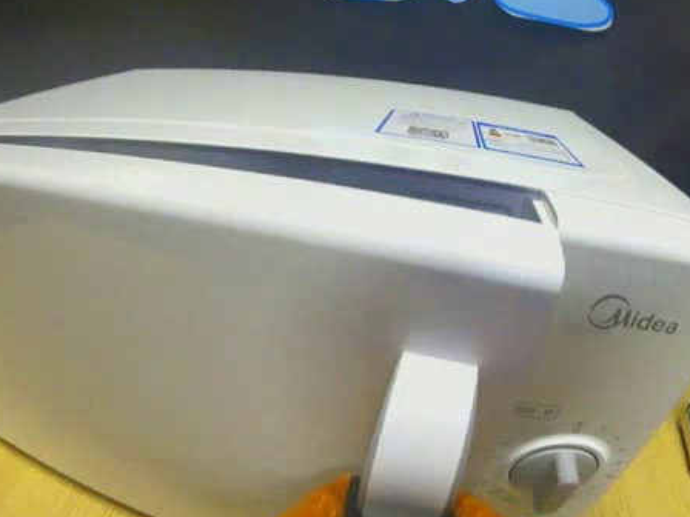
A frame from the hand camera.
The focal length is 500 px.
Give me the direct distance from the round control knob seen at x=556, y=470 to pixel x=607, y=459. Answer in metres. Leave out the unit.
0.025

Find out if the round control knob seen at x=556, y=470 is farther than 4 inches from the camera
yes

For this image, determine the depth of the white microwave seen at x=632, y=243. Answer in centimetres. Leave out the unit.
12.3

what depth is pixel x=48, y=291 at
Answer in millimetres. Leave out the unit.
148

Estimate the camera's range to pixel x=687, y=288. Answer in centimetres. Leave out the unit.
12.4

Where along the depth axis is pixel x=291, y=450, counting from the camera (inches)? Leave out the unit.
5.8

